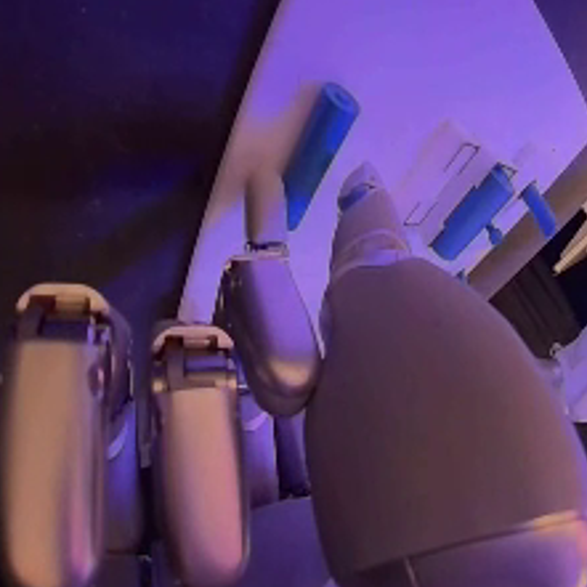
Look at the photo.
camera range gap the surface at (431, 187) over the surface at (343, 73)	6.6 cm.
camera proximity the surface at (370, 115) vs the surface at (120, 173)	The surface at (120, 173).
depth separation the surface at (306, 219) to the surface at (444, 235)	4.3 cm.
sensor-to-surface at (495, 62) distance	14.4 cm.
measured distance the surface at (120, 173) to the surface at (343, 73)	8.2 cm.
